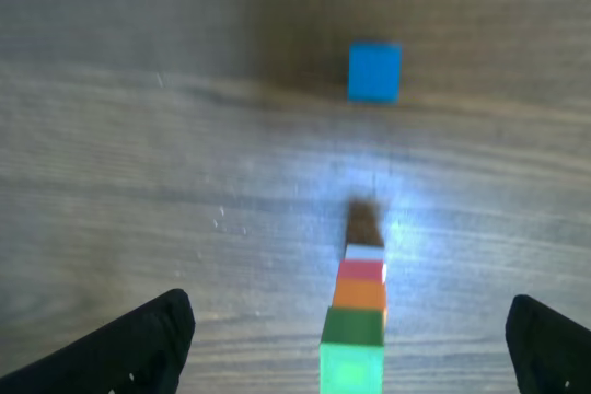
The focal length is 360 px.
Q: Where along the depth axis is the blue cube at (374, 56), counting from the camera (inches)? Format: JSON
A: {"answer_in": 7.2}
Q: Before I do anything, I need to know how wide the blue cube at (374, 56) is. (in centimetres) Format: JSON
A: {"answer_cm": 2.6}
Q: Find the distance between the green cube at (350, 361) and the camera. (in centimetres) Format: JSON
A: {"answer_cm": 14.4}
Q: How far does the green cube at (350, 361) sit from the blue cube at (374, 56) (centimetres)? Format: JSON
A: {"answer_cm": 14.5}
